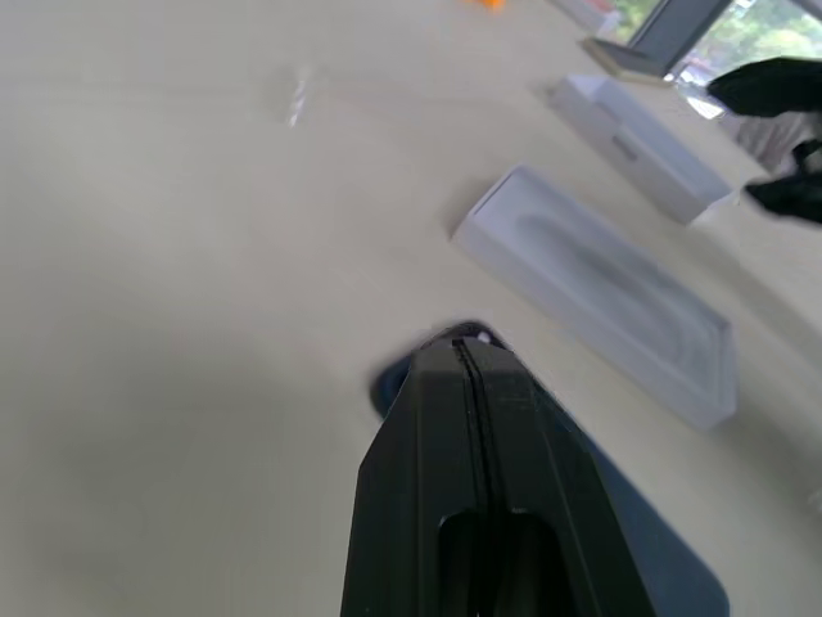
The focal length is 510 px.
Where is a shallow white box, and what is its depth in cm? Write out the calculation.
Location: (549, 247)
Endpoints: (483, 198), (737, 391)
Apparent span = √((737 - 483)² + (391 - 198)²) = 319 px
Physical span ≈ 17.7 cm
Depth = focal length · physical span / apparent span = 510 · 17.7 / 319 = 28.3 cm
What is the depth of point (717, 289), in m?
0.369
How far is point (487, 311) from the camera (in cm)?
24.4
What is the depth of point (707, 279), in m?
0.371
